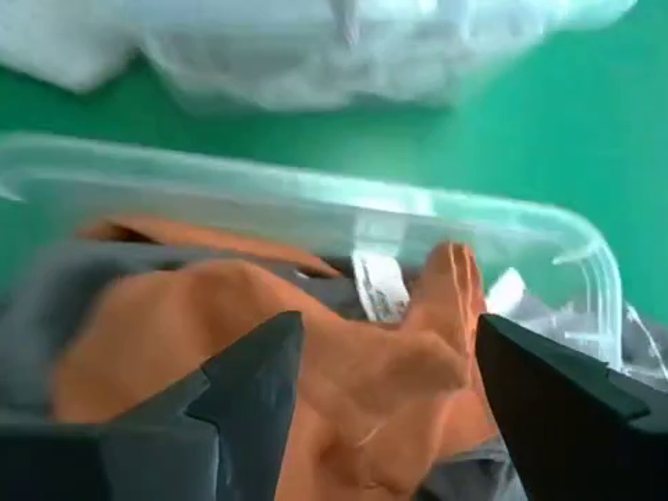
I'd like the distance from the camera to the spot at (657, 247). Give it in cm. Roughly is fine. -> 36 cm.
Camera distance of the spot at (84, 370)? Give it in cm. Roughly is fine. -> 16 cm.
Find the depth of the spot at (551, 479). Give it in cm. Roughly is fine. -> 7 cm.
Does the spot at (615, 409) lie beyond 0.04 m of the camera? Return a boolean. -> True
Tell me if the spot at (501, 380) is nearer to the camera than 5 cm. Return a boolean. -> False
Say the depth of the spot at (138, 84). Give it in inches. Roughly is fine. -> 12 in.
